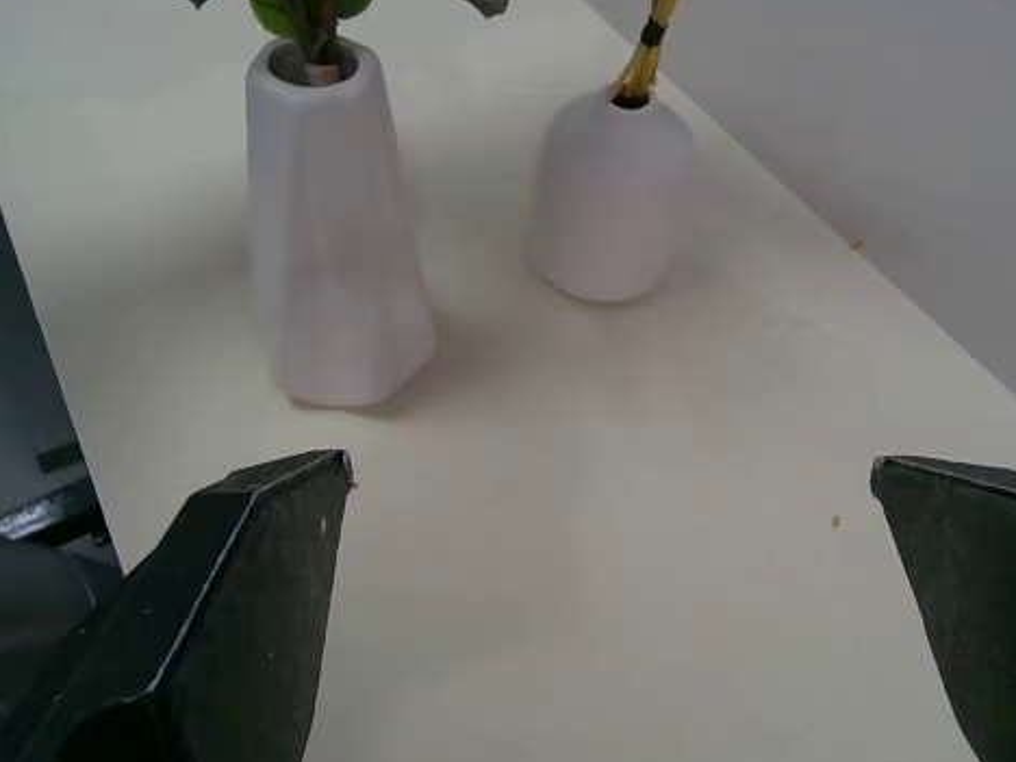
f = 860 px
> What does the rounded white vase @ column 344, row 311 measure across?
2.3in
